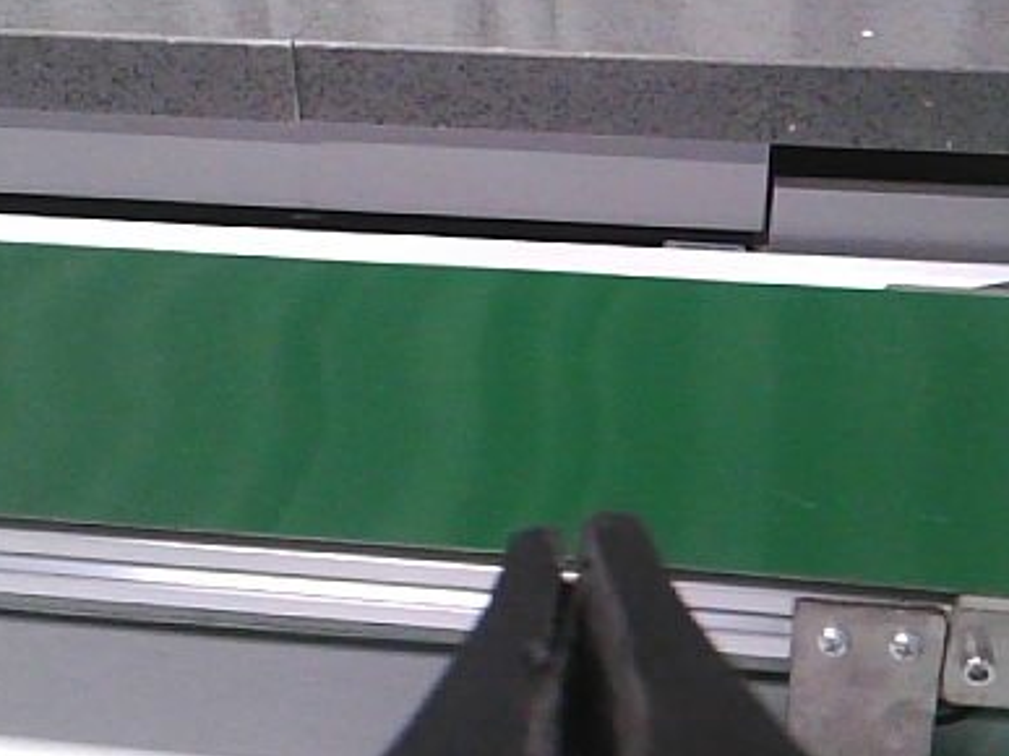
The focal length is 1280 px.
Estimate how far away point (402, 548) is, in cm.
30.7
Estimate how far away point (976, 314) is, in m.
0.41
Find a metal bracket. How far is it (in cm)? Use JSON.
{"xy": [864, 655], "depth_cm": 29.6}
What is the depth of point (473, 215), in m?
0.64
